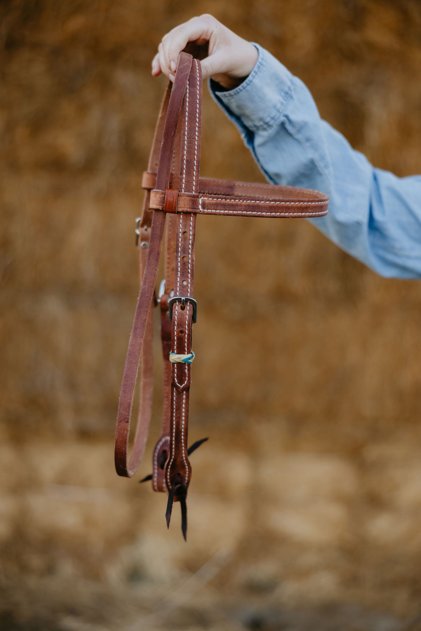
Depth of the rolled shirt cuff from the viewer? (in cm)
62.9 centimetres
Looking at the white stitched leather strap at (244, 204), how wide is it? (in cm)
1.7 centimetres
What's the grasp width for the rolled shirt cuff? (in cm)
7.8 centimetres
Estimate how far the rolled shirt cuff at (257, 94) lies from the white stitched leather strap at (244, 204) in the physical scene. (in cm)
14.2 centimetres
